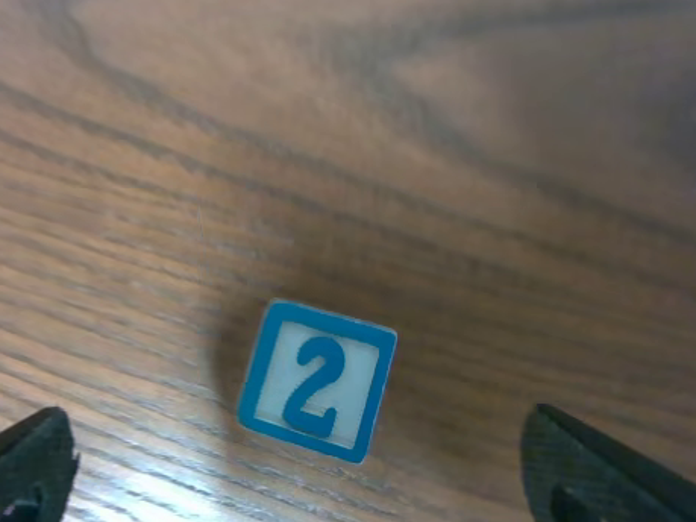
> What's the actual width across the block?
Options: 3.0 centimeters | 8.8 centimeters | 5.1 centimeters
3.0 centimeters
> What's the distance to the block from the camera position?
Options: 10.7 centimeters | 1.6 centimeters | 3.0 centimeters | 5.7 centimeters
10.7 centimeters
